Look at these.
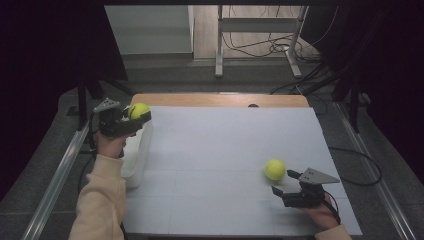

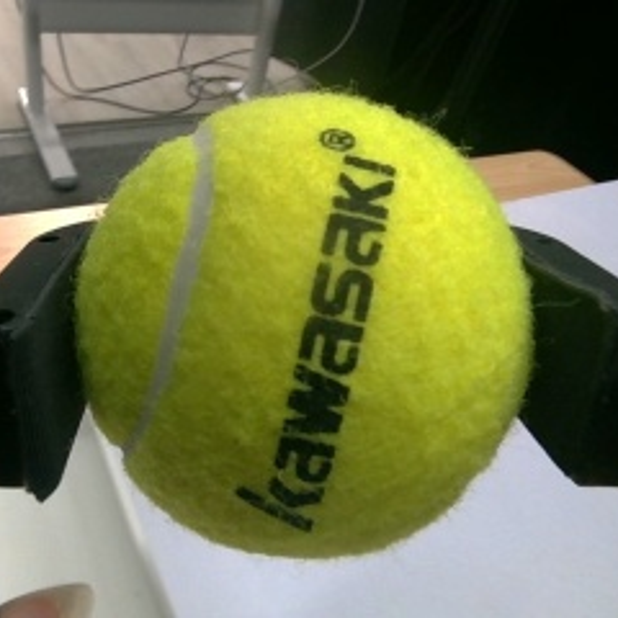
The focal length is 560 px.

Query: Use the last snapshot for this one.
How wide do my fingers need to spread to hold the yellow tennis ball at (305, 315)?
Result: That'd be about 6.6 centimetres.
